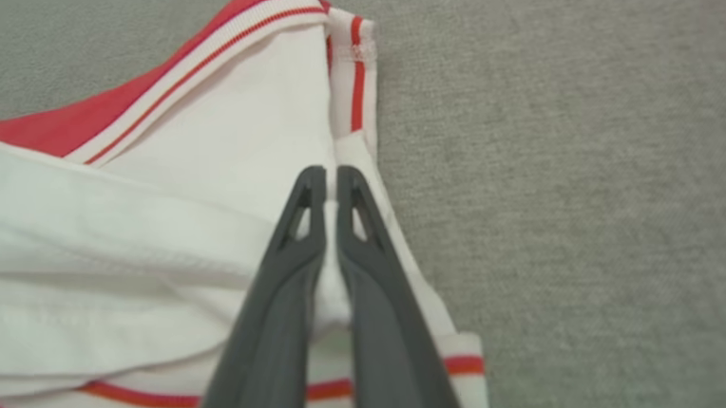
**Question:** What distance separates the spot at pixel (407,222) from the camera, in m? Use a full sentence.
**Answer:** The distance from the camera to the spot at pixel (407,222) comes out to 0.12 m.

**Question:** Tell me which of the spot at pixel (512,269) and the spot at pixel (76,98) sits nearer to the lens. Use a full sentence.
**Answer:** Between the spot at pixel (512,269) and the spot at pixel (76,98), the lens is nearest to the spot at pixel (512,269).

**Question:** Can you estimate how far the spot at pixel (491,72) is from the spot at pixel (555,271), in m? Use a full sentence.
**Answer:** The estimated distance from the spot at pixel (491,72) to the spot at pixel (555,271) is 0.07 m.

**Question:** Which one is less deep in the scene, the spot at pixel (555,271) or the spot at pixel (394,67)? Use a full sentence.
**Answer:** Between the spot at pixel (555,271) and the spot at pixel (394,67), the lens is nearest to the spot at pixel (555,271).

